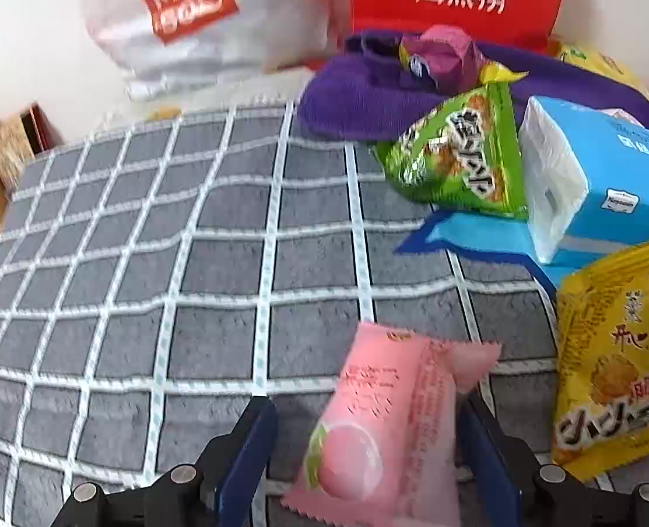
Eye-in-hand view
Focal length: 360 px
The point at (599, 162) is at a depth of 11.6 cm.
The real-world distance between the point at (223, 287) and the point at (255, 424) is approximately 7.3 cm.
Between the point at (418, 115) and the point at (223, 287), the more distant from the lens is the point at (418, 115).
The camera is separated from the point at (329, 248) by 16.4 cm.
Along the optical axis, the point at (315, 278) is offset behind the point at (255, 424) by 6.0 cm.
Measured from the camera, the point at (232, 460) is 7.6 cm away.
